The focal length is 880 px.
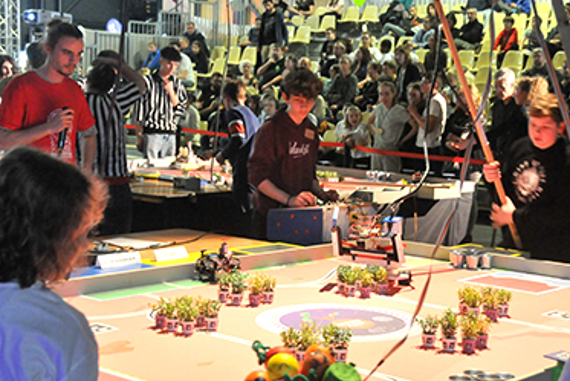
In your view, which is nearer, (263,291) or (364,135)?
(263,291)

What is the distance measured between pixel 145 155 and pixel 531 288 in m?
5.16

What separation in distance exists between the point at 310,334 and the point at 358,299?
956mm

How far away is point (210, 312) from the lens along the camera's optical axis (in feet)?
9.09

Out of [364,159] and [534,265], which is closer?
[534,265]

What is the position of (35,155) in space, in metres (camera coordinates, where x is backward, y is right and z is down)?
(-1.61, -0.45, -0.06)

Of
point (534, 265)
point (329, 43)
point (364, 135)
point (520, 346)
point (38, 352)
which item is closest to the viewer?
point (38, 352)

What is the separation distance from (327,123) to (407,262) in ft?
25.1

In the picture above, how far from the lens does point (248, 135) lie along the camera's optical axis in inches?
244

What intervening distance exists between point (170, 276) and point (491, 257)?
4.89 feet

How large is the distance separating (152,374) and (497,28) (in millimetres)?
11628

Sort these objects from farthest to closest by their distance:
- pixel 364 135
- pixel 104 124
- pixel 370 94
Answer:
1. pixel 370 94
2. pixel 364 135
3. pixel 104 124

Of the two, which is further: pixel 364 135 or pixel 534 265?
pixel 364 135

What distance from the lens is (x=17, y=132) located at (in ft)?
12.8

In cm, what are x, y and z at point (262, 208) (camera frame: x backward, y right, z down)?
(-483, -12, 10)

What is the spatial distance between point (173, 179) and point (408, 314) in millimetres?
3889

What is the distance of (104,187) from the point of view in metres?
1.86

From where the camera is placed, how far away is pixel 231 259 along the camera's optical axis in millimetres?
3528

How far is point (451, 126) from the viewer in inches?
321

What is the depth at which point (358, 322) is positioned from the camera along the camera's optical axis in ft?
9.65

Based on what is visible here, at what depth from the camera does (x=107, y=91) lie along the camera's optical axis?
17.0 ft

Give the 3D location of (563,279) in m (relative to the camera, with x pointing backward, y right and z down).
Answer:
(-3.77, 1.21, 0.39)

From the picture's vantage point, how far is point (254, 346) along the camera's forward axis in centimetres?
207
